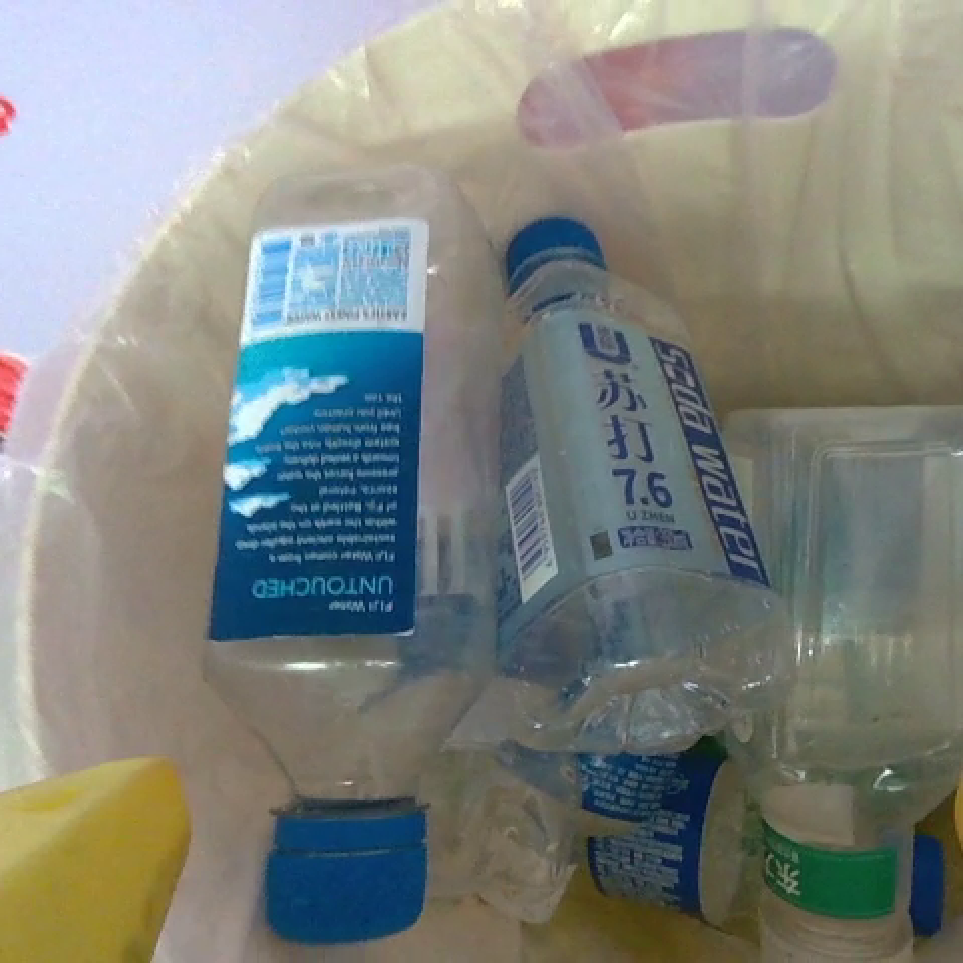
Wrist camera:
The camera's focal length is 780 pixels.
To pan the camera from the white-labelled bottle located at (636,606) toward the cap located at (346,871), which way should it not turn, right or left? Right
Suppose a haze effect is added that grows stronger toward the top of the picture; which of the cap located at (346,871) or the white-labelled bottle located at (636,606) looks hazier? The white-labelled bottle
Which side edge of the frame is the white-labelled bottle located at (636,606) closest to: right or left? Right
